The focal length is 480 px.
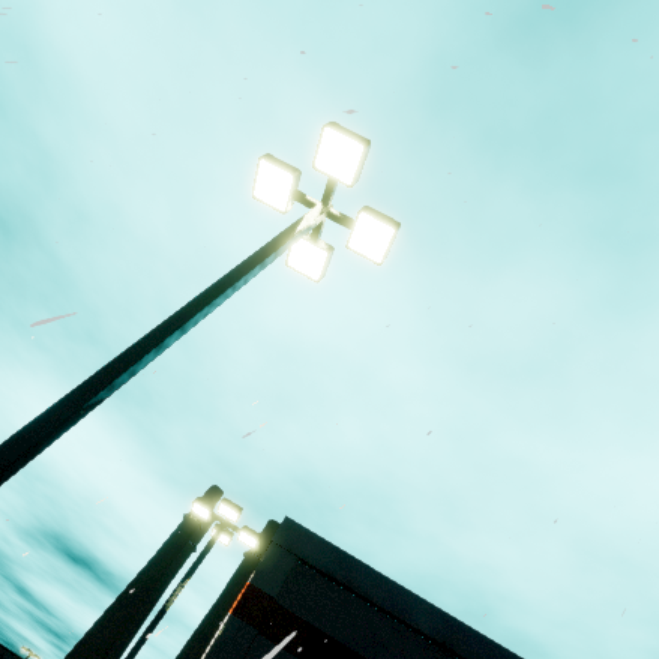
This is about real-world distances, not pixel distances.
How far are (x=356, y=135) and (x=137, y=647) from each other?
13.1 metres

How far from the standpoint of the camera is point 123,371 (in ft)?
14.3

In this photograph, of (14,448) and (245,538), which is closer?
(14,448)

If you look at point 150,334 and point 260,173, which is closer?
point 150,334

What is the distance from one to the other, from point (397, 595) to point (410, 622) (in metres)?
0.86

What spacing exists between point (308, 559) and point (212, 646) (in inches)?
145

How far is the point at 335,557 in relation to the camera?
48.5ft

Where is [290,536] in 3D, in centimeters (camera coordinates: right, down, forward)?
(-127, 669, 1488)

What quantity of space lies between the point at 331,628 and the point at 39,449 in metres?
12.7

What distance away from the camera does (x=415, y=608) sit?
14.3 meters

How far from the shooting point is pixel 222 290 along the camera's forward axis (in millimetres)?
5586

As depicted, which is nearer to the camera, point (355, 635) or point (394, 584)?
point (355, 635)

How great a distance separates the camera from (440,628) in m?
14.0

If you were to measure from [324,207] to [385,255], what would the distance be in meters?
1.20

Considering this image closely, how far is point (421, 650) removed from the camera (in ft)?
44.7

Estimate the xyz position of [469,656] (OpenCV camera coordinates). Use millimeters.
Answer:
(4269, 9991, 13641)

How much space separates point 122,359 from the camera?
444 centimetres

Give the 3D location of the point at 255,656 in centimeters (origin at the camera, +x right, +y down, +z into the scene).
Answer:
(-203, 899, 1231)

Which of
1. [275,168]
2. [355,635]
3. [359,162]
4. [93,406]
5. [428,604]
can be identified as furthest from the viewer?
[428,604]

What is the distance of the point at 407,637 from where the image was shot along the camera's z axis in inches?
544

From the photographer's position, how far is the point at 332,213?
7.81m

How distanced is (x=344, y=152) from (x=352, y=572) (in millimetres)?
12637

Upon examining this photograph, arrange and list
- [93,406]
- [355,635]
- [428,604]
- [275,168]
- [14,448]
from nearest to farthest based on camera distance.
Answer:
[14,448]
[93,406]
[275,168]
[355,635]
[428,604]
